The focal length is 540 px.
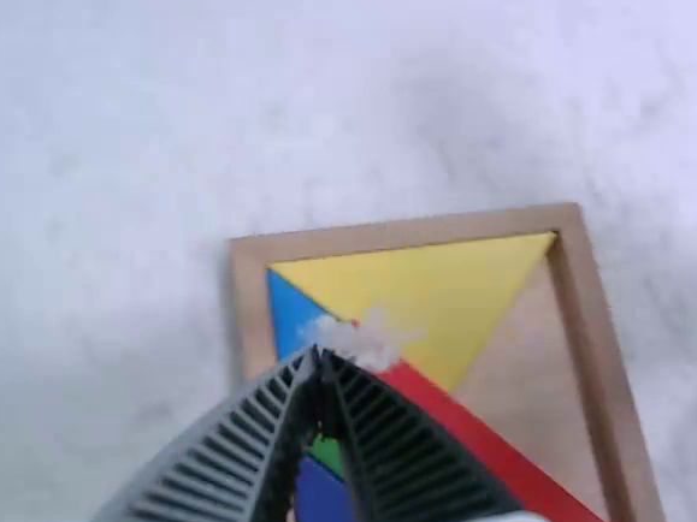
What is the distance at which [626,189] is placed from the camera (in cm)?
19.9

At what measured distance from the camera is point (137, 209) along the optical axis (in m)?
0.18

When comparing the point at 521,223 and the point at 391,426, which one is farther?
the point at 521,223

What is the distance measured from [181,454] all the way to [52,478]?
96 millimetres

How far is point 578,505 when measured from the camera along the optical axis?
160mm

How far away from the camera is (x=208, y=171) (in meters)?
0.19

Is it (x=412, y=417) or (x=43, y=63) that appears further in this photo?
(x=43, y=63)

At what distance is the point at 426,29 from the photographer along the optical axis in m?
0.21

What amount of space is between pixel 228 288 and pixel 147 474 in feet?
0.31

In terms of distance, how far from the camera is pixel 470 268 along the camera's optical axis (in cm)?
17.9

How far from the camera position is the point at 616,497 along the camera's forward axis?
0.17 metres

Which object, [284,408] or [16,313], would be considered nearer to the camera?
[284,408]

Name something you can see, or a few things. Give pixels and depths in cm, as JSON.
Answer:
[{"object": "red triangle", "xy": [502, 454], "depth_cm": 16.2}, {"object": "yellow triangle", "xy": [430, 296], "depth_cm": 17.5}]

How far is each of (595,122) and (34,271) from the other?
0.20 meters

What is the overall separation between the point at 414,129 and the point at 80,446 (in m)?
0.15

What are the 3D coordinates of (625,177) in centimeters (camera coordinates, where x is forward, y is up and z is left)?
(20.1, 3.1, -10.2)

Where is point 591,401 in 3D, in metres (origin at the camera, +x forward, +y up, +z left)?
(0.174, -0.045, -0.078)

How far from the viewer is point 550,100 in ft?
0.68
